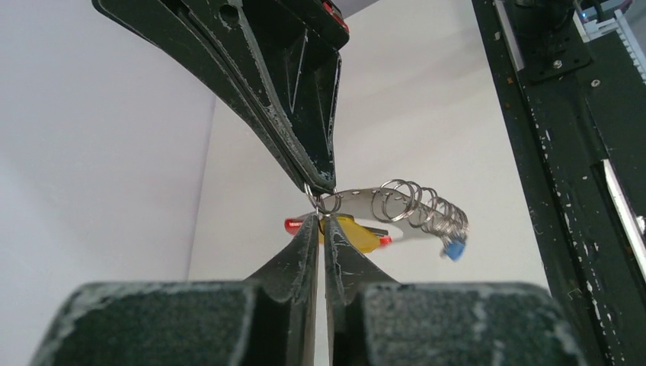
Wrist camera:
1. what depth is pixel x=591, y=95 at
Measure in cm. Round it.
Approx. 42 centimetres.
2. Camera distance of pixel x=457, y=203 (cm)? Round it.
Approx. 47 centimetres.
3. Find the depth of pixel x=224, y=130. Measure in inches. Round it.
Approx. 35 inches.
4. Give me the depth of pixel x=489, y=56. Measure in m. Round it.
Approx. 0.53 metres.
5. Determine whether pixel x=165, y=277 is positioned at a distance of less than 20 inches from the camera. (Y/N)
N.
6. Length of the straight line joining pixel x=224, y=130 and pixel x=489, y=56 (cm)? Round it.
Approx. 65 centimetres.
